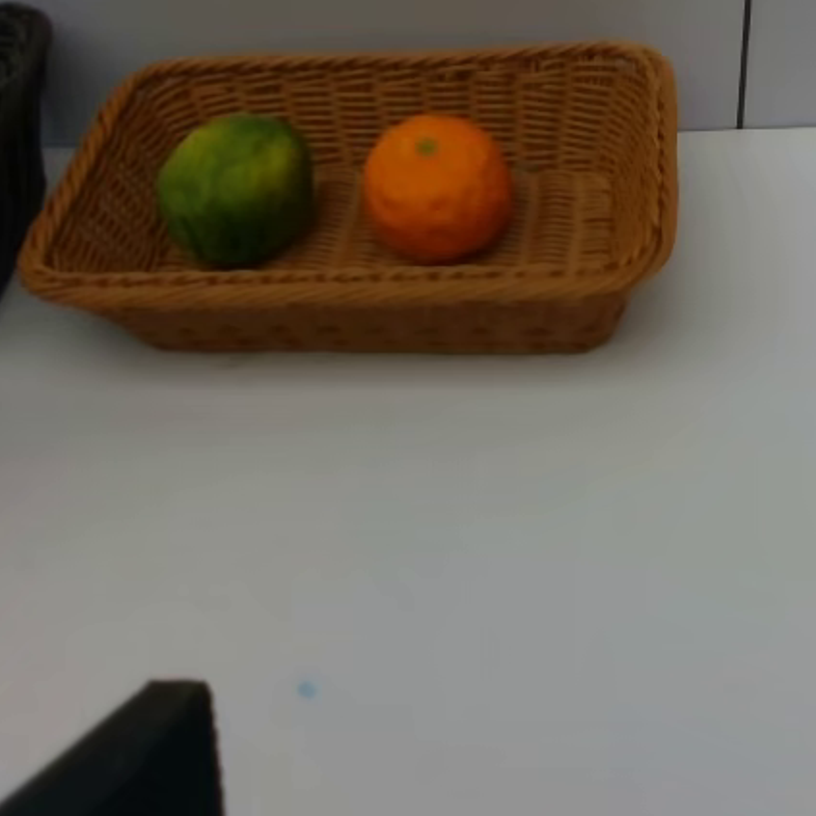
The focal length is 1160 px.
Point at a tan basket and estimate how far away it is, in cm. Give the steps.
Location: (365, 309)
Edges: (44, 210), (678, 196)
Size in pixels = sqrt((678 - 44)^2 + (210 - 196)^2) = 634 px
Actual size ≈ 29.3 cm
Depth = focal length * actual size / size in pixels = 1160 * 29.3 / 634 = 53.6 cm
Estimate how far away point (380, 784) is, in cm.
40.4
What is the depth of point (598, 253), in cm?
58.0
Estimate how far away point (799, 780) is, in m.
0.394
